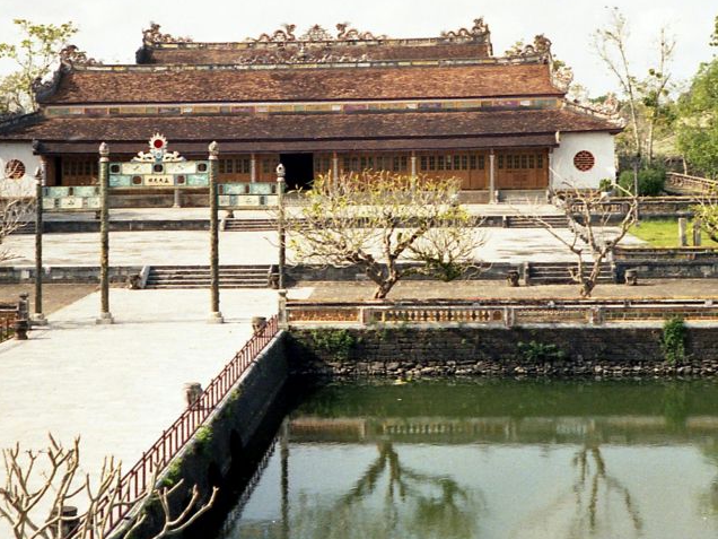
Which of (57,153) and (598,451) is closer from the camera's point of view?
(598,451)

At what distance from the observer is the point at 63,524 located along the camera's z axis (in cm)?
1446

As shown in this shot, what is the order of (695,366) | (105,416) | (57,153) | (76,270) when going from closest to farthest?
(105,416) → (695,366) → (76,270) → (57,153)

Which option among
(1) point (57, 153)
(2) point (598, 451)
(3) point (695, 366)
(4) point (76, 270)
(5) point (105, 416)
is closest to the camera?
(5) point (105, 416)

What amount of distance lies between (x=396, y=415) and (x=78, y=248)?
20883 mm

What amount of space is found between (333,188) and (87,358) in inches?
487

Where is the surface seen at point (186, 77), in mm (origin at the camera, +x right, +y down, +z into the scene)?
(-8412, -9383, 64029)

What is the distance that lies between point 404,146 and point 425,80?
19.5ft

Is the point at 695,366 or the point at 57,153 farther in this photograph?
the point at 57,153

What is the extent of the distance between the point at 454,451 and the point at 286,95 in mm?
37927

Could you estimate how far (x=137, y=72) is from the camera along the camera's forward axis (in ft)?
211

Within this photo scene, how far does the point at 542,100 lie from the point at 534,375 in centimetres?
3117

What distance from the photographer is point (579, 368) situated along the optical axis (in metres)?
32.3

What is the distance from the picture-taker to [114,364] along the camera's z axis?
2732 cm

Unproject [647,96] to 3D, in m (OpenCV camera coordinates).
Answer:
(16.43, -9.85, 75.73)

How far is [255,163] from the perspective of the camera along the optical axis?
195 feet

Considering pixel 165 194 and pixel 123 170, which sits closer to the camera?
pixel 123 170

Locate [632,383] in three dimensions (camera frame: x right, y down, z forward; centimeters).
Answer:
(658, 274, 3192)

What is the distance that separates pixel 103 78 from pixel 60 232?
1414 cm

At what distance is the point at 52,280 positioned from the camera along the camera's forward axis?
40.4 meters

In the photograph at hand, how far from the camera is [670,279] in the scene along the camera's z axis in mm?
40035

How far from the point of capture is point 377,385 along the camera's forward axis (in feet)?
105

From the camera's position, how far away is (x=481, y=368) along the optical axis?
32271 mm
